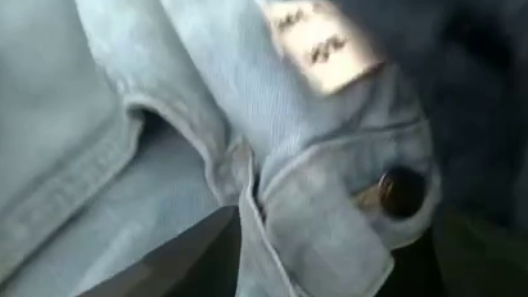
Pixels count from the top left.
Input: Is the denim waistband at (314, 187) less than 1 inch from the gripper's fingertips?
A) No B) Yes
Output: B
